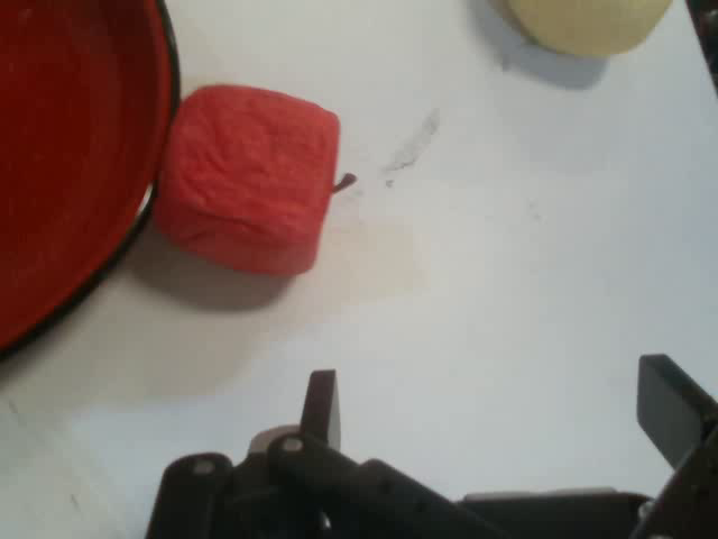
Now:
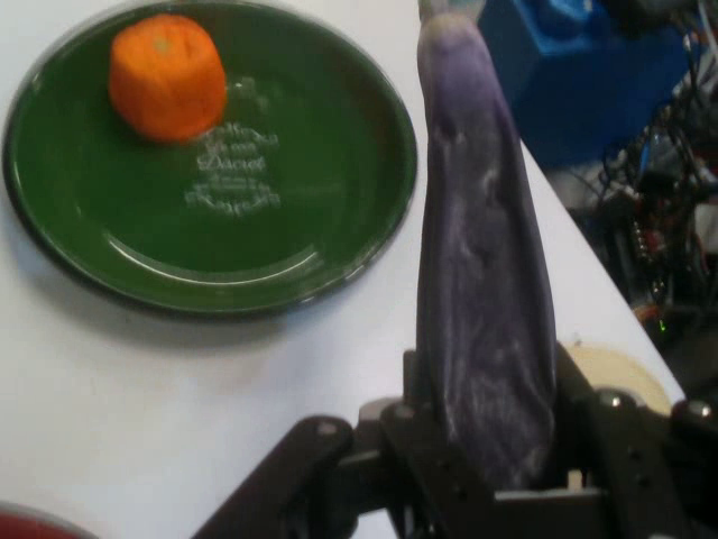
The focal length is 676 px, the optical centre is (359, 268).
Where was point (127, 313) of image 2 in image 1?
out of view
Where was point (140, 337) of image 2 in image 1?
out of view
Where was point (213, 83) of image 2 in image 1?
out of view
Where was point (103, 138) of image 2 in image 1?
out of view
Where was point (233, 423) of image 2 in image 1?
out of view
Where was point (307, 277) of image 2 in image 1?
out of view
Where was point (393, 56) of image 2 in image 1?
out of view
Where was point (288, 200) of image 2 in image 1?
out of view
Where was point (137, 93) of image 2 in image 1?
out of view
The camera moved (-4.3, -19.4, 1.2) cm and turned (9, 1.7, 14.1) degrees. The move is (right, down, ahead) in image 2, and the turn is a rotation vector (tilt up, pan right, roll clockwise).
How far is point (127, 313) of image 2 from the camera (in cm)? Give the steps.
In image 1: out of view, so can't triangulate
Depth ≈ 35.7 cm
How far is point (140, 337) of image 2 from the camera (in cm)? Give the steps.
In image 1: out of view, so can't triangulate
Depth ≈ 35.3 cm
